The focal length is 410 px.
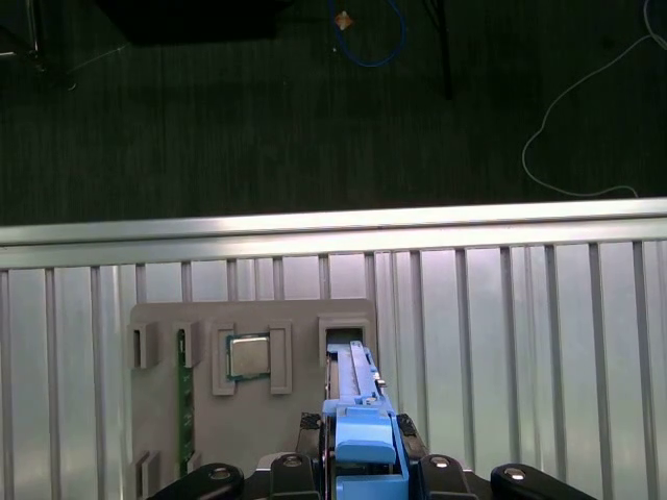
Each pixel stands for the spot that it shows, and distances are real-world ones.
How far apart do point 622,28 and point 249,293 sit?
1475mm

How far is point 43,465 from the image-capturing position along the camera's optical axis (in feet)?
1.142

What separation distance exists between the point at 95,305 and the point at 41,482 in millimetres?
157

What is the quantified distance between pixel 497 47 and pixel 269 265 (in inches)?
47.05

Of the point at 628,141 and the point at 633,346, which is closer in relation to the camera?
the point at 633,346

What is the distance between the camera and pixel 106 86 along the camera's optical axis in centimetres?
118.4

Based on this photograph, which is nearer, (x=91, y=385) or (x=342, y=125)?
(x=91, y=385)

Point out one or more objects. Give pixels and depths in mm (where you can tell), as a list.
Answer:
- grey tray [293,427]
- dark floor [262,125]: 1190 mm
- disk [360,418]: 138 mm
- chip [251,357]: 336 mm
- thin green stick [186,400]: 332 mm
- counter [521,365]: 356 mm

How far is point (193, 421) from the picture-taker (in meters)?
0.339

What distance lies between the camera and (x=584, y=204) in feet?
1.180

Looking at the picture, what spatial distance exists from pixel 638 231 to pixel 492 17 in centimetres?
112.1

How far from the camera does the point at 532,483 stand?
0.329ft

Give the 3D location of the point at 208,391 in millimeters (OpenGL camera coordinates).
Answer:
(-104, -113, -341)

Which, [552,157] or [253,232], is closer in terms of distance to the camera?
[253,232]

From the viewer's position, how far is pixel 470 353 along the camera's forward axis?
356 millimetres

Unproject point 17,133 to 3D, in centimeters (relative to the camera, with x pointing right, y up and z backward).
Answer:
(-91.2, 34.8, -117.4)

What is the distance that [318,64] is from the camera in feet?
3.941

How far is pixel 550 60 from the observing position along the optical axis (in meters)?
1.219
